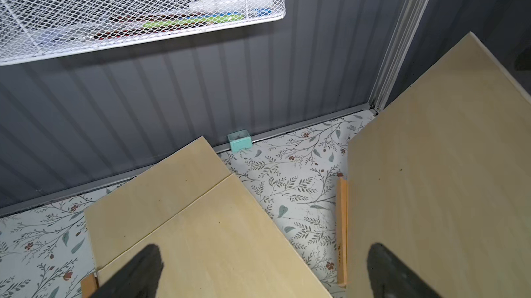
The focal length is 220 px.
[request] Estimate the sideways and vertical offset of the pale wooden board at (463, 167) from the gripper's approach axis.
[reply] Right by 9.2 in and down by 2.6 in.
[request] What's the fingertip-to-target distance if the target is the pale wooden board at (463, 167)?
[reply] 11.2 in.
